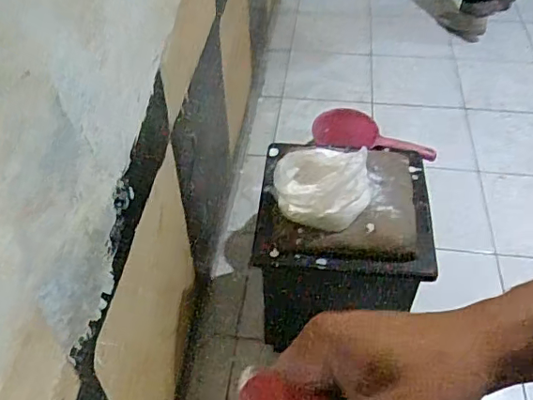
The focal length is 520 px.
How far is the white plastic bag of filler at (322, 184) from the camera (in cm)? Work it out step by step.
Edges: (272, 188), (371, 188)
Real span ≈ 16.0 cm
Span in the image = 371 − 272 = 99 px
Distance from the camera = focal length × real span ÷ span in the image = 520 × 16.0 ÷ 99 = 84.0 cm
